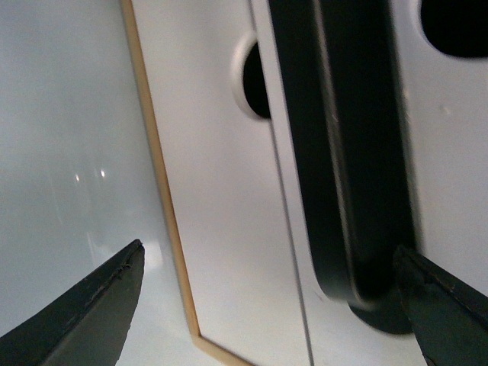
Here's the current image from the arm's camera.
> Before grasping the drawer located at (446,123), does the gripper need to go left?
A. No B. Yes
A. No
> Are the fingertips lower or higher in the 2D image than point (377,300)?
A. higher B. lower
A. higher
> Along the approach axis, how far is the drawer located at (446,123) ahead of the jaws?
1.1 cm
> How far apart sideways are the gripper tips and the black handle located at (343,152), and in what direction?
right by 2.0 cm
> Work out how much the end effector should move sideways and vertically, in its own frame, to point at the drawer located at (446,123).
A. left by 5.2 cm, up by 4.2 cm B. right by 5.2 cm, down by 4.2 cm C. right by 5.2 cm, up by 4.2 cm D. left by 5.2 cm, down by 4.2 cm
C. right by 5.2 cm, up by 4.2 cm
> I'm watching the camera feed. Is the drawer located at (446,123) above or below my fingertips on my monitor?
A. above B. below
A. above
